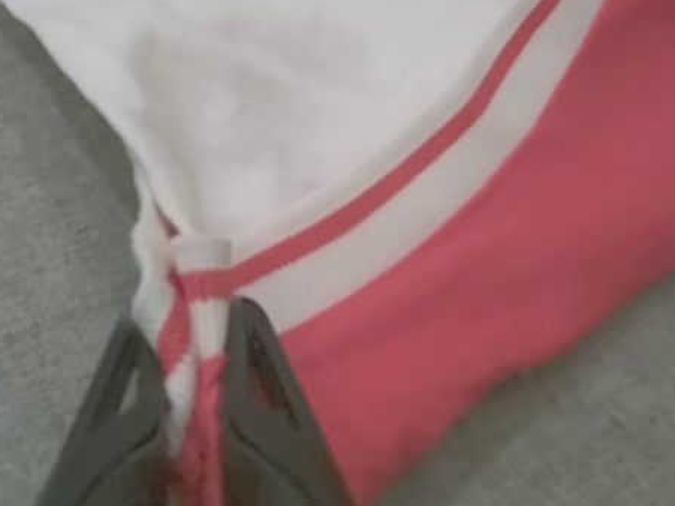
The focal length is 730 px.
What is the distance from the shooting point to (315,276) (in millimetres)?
115

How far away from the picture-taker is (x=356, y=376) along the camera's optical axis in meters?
0.108

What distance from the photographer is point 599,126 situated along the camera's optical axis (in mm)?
155

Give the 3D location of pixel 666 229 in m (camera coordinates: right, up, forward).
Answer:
(0.059, 0.004, 0.145)

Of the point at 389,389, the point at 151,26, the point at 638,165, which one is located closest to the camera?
the point at 389,389

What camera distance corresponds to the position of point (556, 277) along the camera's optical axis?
0.422 ft

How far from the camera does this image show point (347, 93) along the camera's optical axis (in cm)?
14.0

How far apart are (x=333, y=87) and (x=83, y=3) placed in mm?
49

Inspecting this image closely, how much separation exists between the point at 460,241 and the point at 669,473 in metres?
0.048

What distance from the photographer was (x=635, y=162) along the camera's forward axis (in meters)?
0.150

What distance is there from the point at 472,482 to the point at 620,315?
46 mm

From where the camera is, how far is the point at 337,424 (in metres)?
0.103

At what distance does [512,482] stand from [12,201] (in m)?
0.093

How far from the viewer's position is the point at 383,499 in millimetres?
107

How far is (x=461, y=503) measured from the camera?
110 mm

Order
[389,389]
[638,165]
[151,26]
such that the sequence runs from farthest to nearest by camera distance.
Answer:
[638,165] > [151,26] > [389,389]

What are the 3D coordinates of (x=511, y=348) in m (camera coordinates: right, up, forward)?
(0.026, -0.015, 0.120)

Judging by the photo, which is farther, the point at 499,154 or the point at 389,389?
the point at 499,154

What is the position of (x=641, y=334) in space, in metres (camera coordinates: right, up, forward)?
(0.052, -0.014, 0.138)

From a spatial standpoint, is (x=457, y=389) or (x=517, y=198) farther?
(x=517, y=198)

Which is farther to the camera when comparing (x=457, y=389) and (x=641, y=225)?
(x=641, y=225)

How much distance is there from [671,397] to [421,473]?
0.047 metres

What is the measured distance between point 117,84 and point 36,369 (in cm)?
4.9
